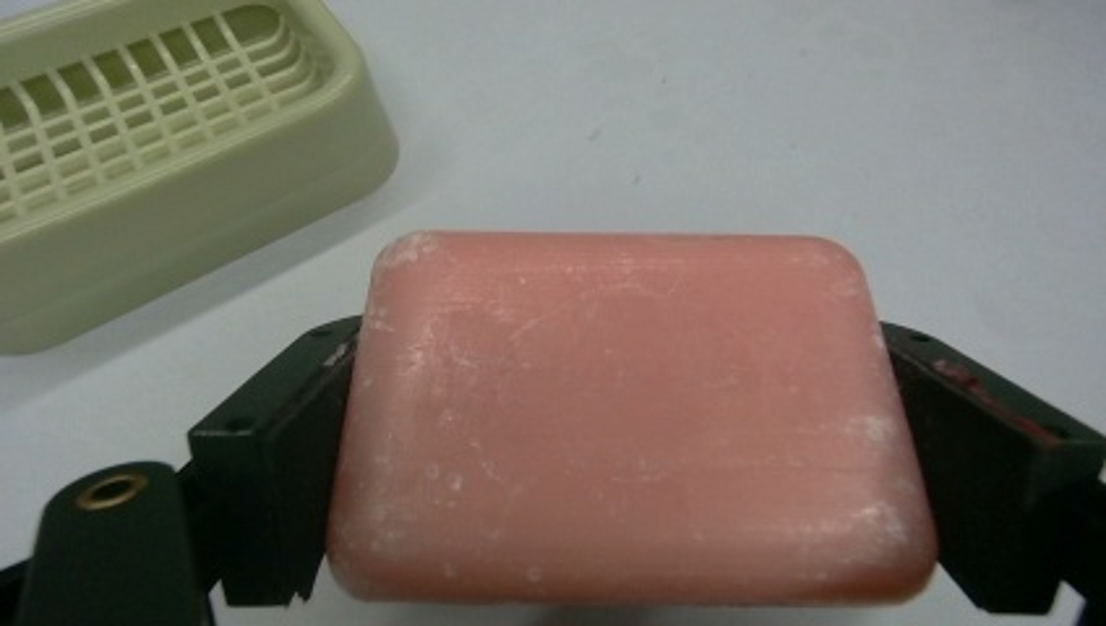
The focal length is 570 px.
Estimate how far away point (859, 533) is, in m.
0.065
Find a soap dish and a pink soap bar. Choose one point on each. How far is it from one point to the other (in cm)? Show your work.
Soap dish: pixel (259, 134), depth ~ 13.8 cm
Pink soap bar: pixel (627, 436), depth ~ 7.0 cm
Gap across the image ~ 10.0 cm
Depth gap = 13.8 - 7.0 = 6.8 cm
Straight-line distance = sqrt(gap across the image**2 + depth gap**2) = sqrt(10.0**2 + 6.8**2) = 12.1 cm
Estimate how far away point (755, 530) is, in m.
0.065
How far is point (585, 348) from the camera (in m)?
0.075
